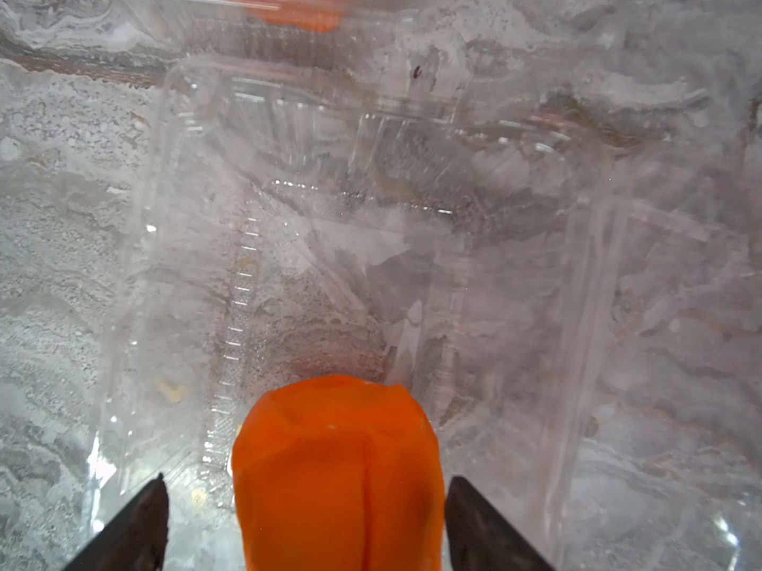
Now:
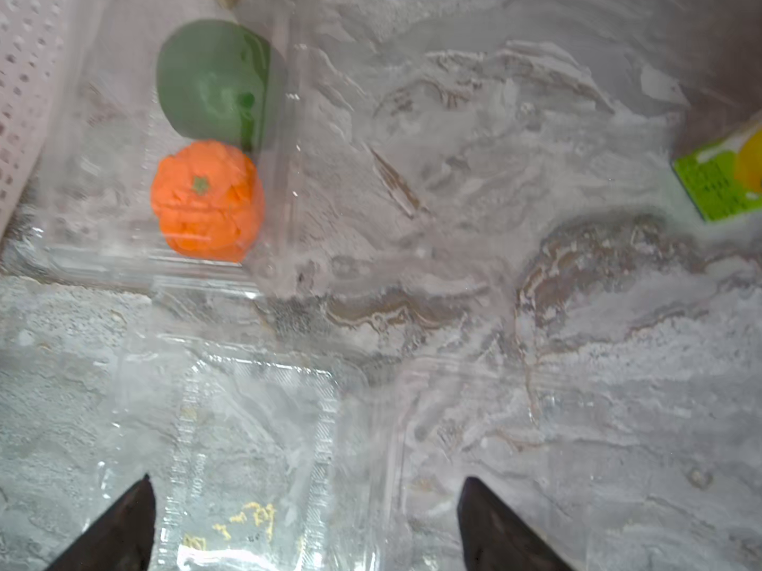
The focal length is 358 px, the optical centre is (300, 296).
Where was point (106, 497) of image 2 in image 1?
[129, 375]
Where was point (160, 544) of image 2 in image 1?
[204, 437]
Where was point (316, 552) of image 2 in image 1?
hidden
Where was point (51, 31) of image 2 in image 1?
out of view
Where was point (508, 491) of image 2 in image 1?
[702, 395]
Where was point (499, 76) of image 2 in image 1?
out of view
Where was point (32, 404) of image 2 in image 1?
[23, 243]
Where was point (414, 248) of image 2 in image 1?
[597, 31]
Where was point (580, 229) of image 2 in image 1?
out of view
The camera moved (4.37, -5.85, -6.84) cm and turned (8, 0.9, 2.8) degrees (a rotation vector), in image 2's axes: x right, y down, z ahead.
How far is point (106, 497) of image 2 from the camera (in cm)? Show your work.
Same point in image 1: (129, 375)
Lens distortion: small, but non-square pixels can throw off triangulation
Depth ≈ 22.3 cm
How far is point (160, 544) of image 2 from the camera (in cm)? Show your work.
Same point in image 1: (204, 437)
Lens distortion: small, but non-square pixels can throw off triangulation
Depth ≈ 21.8 cm
